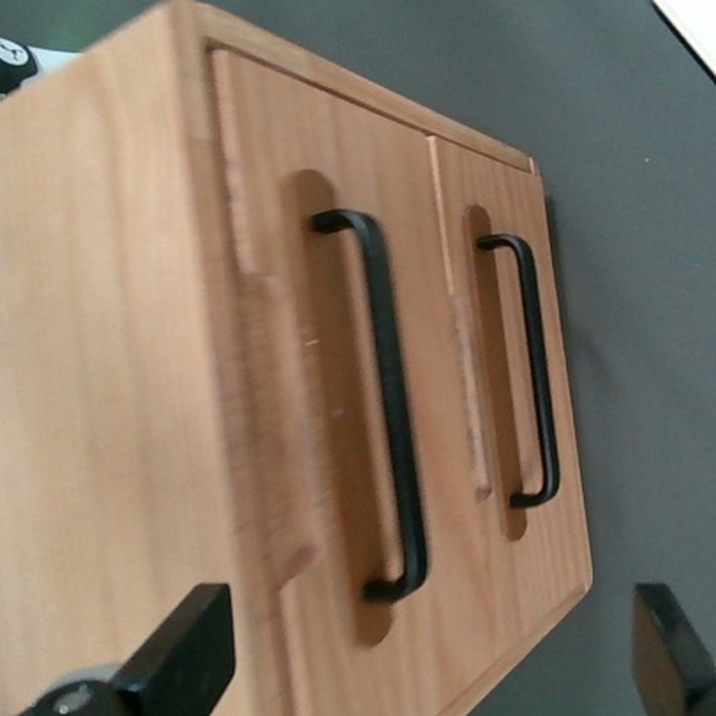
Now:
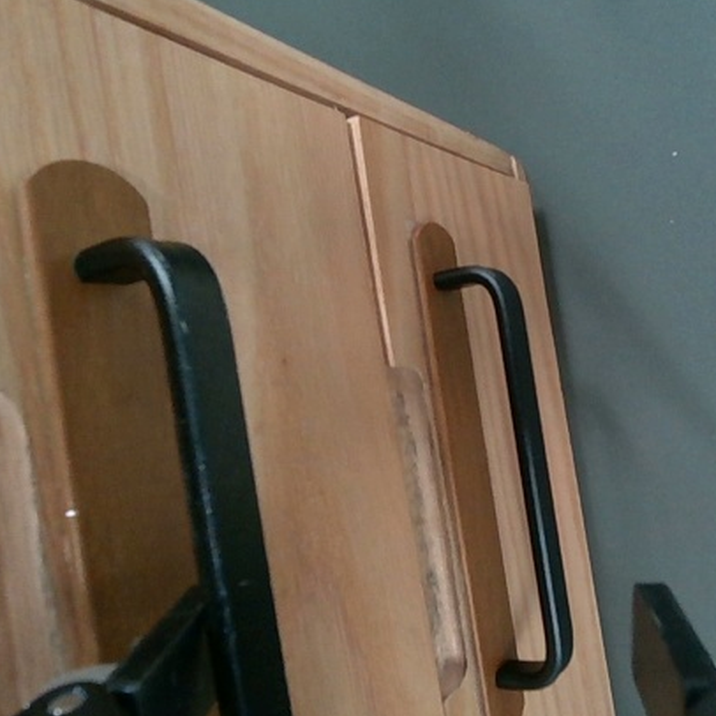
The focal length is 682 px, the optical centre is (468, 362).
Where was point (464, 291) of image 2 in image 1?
[496, 251]
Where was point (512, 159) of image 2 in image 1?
[530, 160]
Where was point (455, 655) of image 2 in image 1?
[484, 484]
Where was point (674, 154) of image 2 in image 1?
[646, 160]
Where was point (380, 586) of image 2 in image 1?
[443, 424]
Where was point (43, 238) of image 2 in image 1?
[295, 209]
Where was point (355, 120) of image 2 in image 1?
[432, 139]
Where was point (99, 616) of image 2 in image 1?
[321, 396]
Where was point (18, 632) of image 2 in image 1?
[293, 393]
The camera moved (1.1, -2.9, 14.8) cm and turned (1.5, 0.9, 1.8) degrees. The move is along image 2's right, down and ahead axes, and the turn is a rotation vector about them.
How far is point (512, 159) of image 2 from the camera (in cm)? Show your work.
Match in image 1: (530, 160)
Lens distortion: small
With the camera's turn undone = (530, 160) rotated by (-1.5, -0.9, -1.8) degrees = (513, 178)
Disparity in y = 178 − 159 = 19 px
Pixels from centre = 178 − 362 = -184 px
Depth = (focal length × move down − pixels from centre × move ahead) / disparity = (682 × (-2.9) − (-184) × 14.8) / 19 = (-1977.8 − (-2723.2)) / 19 = 745.4 / 19 = 39.2 cm
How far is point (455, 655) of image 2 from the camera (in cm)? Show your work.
Match in image 1: (484, 484)
Lens distortion: small
With the camera's turn undone = (484, 484) rotated by (-1.5, -0.9, -1.8) degrees = (477, 502)
Disparity in y = 502 − 655 = -153 px
Pixels from centre = 502 − 362 = 140 px
Depth = (focal length × move down − pixels from centre × move ahead) / disparity = (682 × (-2.9) − 140 × 14.8) / (-153) = (-1977.8 − 2072) / (-153) = -4049.8 / (-153) = 26.5 cm
